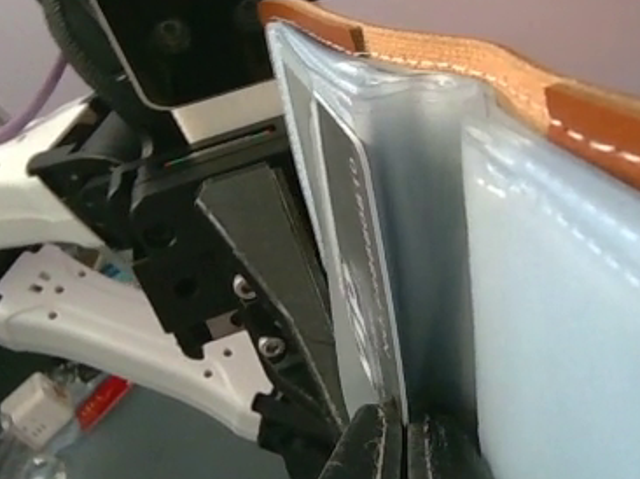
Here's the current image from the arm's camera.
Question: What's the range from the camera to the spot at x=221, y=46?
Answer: That's 6.5 in.

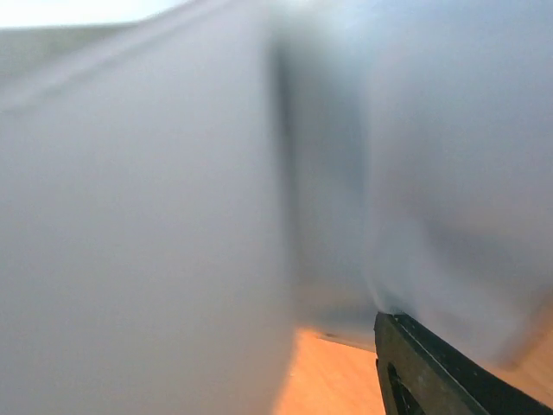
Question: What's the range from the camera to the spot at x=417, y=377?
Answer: That's 2.9 in.

